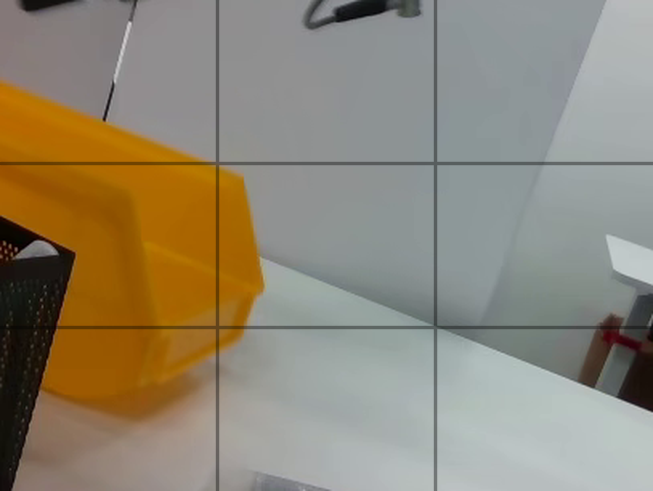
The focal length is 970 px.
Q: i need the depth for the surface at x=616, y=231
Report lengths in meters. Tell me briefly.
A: Looks like 2.624 m.
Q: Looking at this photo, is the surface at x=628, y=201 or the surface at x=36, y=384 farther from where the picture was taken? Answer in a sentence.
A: The surface at x=628, y=201 is more distant.
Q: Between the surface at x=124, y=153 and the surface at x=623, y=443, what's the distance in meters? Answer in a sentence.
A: The distance is about 0.414 m.
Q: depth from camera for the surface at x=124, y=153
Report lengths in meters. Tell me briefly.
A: Close to 0.600 m.
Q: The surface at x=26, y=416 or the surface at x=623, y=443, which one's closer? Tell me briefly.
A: Looks like the surface at x=26, y=416.
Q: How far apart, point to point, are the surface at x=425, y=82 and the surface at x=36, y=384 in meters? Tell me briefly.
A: Roughly 0.544 m in a straight line.
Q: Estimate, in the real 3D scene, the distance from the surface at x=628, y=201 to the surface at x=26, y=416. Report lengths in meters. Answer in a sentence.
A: I'd say 2.398 m.
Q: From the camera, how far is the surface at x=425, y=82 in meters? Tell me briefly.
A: Around 0.856 m.
